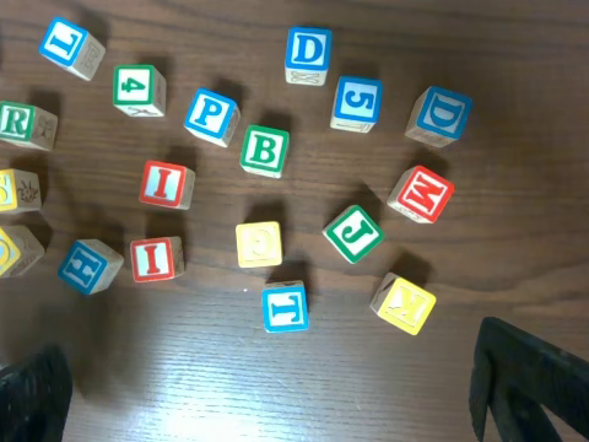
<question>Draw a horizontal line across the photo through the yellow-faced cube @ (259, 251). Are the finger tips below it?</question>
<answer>Yes.</answer>
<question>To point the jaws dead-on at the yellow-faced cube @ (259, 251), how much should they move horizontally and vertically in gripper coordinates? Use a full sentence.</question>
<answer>The alignment correction needed for the yellow-faced cube @ (259, 251) in the end effector's frame is 0.2 cm left and 6.5 cm down.</answer>
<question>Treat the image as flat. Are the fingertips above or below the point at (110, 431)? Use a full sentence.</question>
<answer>In the image, the fingertips are above the point at (110, 431).</answer>
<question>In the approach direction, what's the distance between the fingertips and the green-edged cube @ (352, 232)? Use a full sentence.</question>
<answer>Projected onto the approach axis, the distance from the fingertips to the green-edged cube @ (352, 232) comes to 17.3 cm.</answer>
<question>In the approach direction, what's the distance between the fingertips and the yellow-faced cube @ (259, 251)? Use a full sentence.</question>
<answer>Projected onto the approach axis, the distance from the fingertips to the yellow-faced cube @ (259, 251) comes to 17.2 cm.</answer>
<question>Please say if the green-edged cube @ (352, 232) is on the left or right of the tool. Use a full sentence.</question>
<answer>The green-edged cube @ (352, 232) is positioned to the gripper's right.</answer>
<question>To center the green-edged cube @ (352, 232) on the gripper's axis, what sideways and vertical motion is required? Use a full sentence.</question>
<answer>Aligning the claw with the green-edged cube @ (352, 232) in the gripper frame takes 6.2 cm right and 5.1 cm down.</answer>
